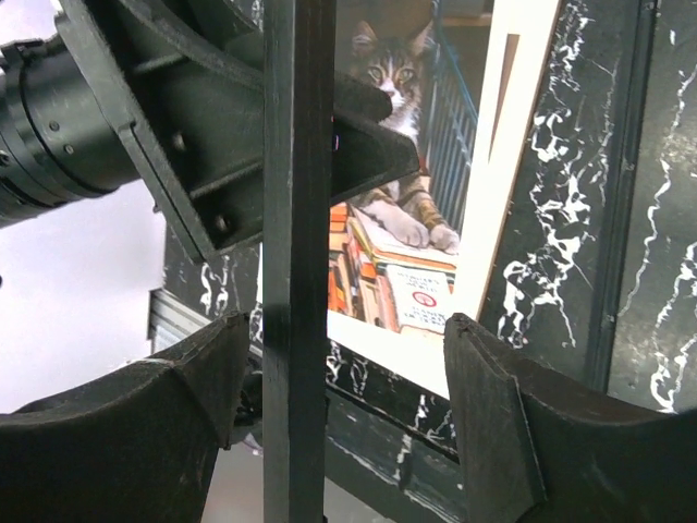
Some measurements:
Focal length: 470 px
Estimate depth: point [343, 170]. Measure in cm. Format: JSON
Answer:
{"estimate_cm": 16.8}
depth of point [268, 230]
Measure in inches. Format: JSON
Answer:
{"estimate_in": 5.7}
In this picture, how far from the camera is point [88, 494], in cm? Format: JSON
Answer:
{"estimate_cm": 6.3}
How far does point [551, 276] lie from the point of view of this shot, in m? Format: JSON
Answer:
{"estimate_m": 0.413}
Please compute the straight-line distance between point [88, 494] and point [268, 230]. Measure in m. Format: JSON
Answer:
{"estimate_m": 0.091}
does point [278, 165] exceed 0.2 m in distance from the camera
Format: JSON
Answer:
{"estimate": false}
